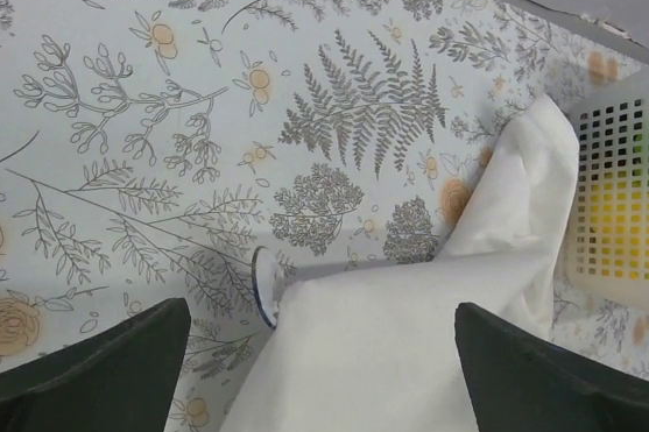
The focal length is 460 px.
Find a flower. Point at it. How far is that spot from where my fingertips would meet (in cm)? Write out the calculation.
Where the fingertips would meet: at (319, 312), depth ≈ 14.9 cm
Flower: at (2, 327), depth ≈ 20.2 cm
Ahead = object depth - fingertip depth = 20.2 - 14.9 = 5.3 cm
Right of the fingertips ≈ -14.2 cm
Down from the fingertips ≈ 1.4 cm
Total distance = √(ahead² + right² + down²) = √(5.3² + (-14.2)² + 1.4²) = 15.2 cm
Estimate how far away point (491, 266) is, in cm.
31.7
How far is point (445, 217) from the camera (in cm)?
37.2
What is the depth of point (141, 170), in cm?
23.3
